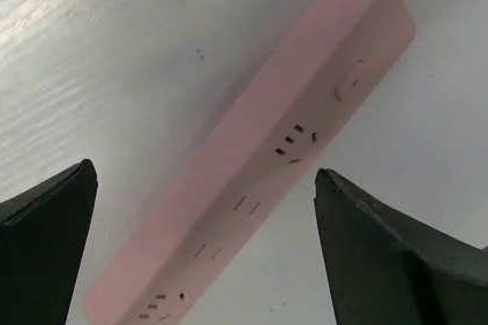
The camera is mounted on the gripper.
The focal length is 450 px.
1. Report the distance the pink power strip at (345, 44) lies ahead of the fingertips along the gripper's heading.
5.9 centimetres.
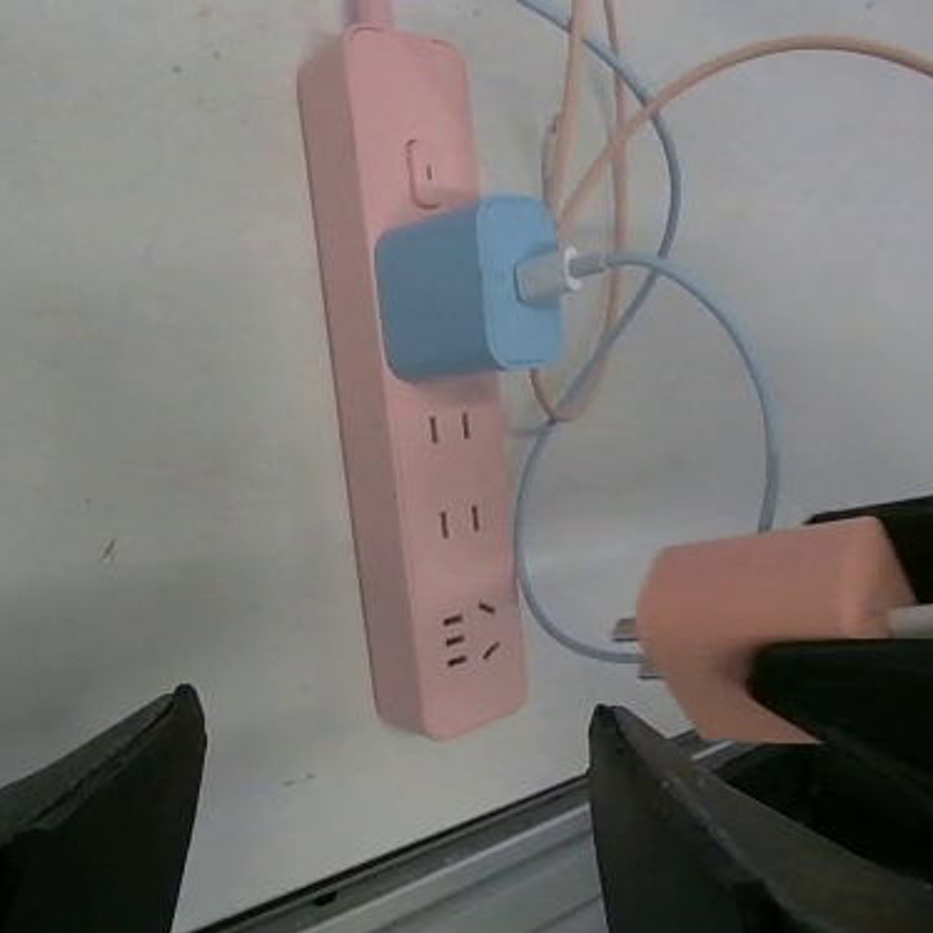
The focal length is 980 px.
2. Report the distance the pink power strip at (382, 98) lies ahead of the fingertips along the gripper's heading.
19.2 centimetres.
